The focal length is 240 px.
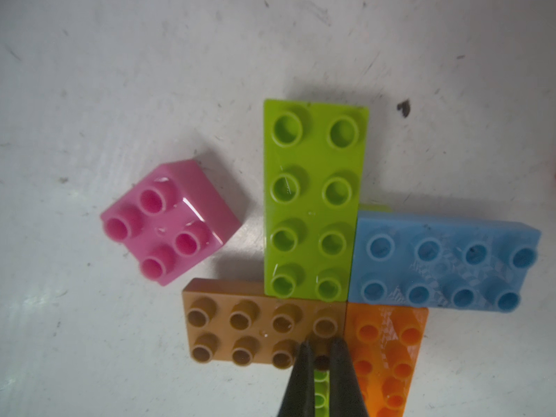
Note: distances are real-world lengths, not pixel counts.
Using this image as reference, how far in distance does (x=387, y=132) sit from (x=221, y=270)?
0.276 ft

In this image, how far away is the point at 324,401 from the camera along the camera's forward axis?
98mm

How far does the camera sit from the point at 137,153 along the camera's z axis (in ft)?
0.30

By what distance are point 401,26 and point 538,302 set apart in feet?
0.40

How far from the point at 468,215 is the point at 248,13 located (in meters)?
0.10

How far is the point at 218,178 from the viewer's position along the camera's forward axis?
0.09 m

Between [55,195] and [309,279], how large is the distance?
102 millimetres

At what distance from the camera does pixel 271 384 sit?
12.0 centimetres

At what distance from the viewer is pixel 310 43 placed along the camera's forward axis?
0.247ft

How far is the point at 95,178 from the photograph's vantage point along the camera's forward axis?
95mm

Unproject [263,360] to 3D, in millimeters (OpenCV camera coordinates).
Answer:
(-5, 57, 94)

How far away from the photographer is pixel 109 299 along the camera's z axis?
112 mm

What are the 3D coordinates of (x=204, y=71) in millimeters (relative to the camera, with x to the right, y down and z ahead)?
(-24, -42, 81)

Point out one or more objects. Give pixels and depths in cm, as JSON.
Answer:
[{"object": "orange brick", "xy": [387, 347], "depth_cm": 8.8}, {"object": "brown brick", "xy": [259, 325], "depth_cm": 9.1}]

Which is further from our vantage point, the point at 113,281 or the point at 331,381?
the point at 113,281

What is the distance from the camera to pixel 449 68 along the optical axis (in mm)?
73

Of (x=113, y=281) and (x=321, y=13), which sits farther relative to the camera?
(x=113, y=281)

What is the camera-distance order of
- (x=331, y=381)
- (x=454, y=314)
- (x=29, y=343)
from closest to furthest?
1. (x=331, y=381)
2. (x=454, y=314)
3. (x=29, y=343)
